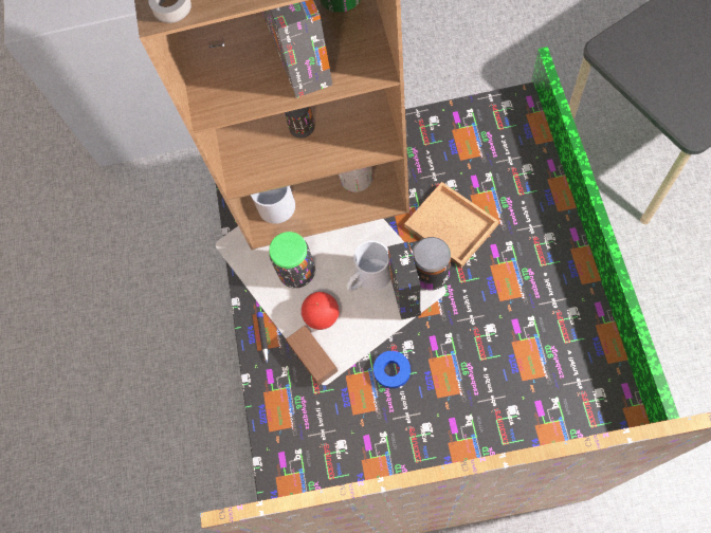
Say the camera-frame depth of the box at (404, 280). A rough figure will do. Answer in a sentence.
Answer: Seen from the camera, the box at (404, 280) lies at a depth of 1.4 meters.
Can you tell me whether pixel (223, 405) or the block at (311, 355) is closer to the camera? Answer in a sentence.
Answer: For pixel (223, 405) versus the block at (311, 355), closer to the camera is the block at (311, 355).
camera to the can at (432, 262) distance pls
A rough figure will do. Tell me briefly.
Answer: The camera depth at the can at (432, 262) is 1.5 meters.
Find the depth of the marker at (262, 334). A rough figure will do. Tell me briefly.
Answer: The marker at (262, 334) is at a depth of 1.6 meters.
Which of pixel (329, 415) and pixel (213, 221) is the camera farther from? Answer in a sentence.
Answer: Between pixel (329, 415) and pixel (213, 221), the one lying at greater depth is pixel (213, 221).
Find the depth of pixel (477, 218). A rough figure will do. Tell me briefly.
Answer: In camera coordinates, pixel (477, 218) has a depth of 1.6 meters.
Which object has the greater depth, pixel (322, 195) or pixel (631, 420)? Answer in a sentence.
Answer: As for pixel (322, 195) and pixel (631, 420), the farther away is pixel (322, 195).
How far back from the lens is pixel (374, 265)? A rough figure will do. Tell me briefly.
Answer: Along the camera's viewing axis, pixel (374, 265) is 1.6 meters out.
